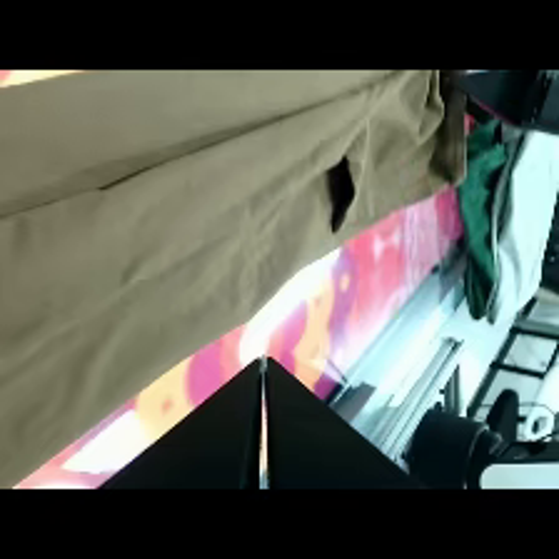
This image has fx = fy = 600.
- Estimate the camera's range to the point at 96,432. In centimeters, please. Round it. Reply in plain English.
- Its depth is about 36 centimeters.
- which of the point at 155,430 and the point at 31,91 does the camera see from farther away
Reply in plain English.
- The point at 155,430, I'd say.
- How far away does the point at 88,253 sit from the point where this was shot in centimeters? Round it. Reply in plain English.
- Maybe 32 centimeters.
